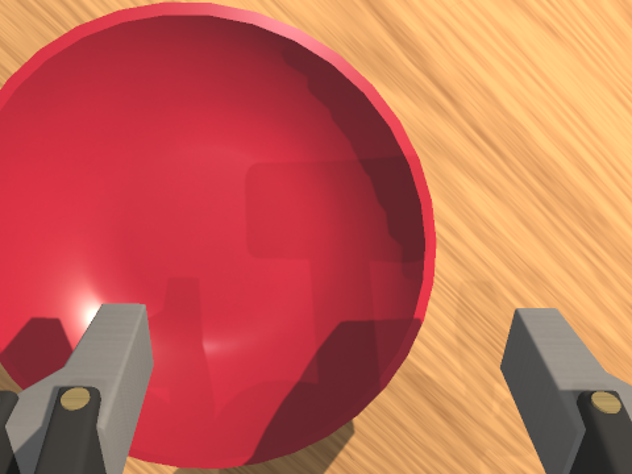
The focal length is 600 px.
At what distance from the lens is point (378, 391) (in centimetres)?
17.5

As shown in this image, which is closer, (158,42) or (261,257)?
(158,42)

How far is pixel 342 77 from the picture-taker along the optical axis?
0.155 metres

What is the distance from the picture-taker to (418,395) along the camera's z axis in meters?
0.209

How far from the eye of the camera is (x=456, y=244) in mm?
196

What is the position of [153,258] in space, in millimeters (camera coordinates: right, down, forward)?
(-52, 7, 193)

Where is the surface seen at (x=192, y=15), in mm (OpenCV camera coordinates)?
(-31, -55, 150)

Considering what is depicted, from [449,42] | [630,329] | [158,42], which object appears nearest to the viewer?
[158,42]

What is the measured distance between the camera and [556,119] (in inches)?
7.37

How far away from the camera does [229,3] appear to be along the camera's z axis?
17.8cm

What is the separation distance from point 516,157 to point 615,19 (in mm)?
48

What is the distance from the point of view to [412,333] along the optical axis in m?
0.171

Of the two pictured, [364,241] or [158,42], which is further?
[364,241]

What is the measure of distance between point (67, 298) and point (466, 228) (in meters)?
0.129

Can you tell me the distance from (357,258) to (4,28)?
0.127 m

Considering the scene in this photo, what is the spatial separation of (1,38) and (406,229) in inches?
5.27

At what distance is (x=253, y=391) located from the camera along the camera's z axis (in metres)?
0.193

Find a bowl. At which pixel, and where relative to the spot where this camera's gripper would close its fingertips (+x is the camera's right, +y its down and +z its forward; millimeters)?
(202,225), offset (-39, -26, 58)
